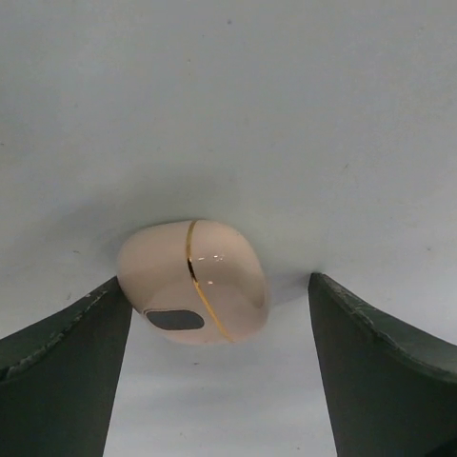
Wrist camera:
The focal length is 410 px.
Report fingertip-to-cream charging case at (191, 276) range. 24 millimeters.
